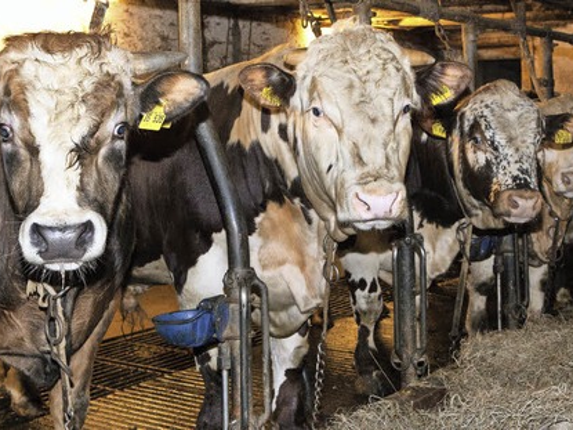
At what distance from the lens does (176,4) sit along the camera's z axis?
29.4 feet

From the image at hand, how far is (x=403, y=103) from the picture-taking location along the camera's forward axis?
415 centimetres

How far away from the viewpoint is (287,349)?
4.75 meters

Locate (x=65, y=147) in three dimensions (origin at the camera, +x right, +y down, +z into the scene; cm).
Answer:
(-72, -22, 313)

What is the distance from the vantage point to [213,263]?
4410 mm

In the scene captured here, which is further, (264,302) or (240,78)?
(240,78)

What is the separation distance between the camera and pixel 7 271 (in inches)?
141

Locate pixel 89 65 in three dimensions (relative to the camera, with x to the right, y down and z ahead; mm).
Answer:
(-683, -516, 3315)

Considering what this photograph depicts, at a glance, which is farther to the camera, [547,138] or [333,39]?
[547,138]

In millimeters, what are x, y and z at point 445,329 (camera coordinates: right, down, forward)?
(1333, 962, 7975)

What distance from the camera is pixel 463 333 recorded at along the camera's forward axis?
25.3 ft

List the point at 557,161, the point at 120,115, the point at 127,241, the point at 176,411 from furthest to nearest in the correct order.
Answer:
1. the point at 557,161
2. the point at 176,411
3. the point at 127,241
4. the point at 120,115

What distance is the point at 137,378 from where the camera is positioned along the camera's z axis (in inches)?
249

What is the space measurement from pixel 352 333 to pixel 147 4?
3604 millimetres

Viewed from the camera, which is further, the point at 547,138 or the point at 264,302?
the point at 547,138

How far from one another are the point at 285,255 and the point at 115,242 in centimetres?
96

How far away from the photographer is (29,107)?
3.17m

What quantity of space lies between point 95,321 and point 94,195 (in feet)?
3.27

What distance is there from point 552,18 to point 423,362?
7.02 meters

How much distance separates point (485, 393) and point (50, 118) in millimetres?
2004

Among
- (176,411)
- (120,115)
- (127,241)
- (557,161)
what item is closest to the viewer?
(120,115)

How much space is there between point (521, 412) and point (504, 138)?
2.35 m

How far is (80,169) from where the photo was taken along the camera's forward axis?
124 inches
